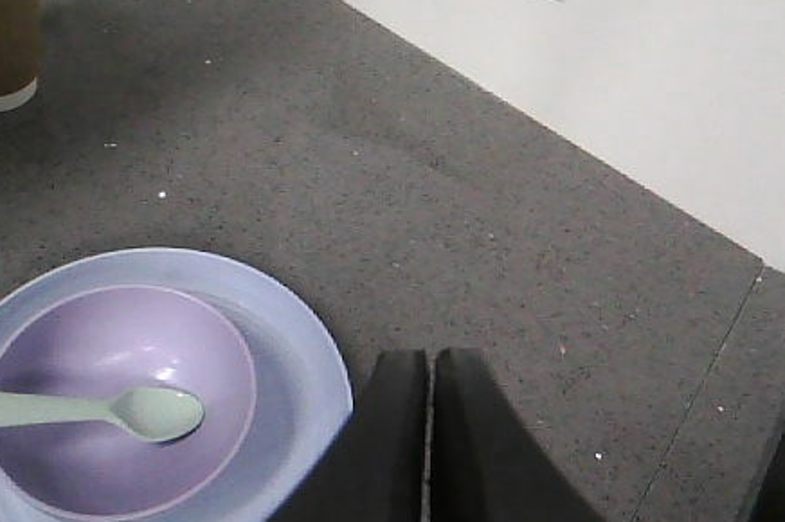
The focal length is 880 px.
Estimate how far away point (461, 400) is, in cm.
10.0
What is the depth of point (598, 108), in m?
0.703
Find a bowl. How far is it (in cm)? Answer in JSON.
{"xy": [101, 342], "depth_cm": 49.7}
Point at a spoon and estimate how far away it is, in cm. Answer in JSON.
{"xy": [153, 414], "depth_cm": 49.1}
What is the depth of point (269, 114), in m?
0.675
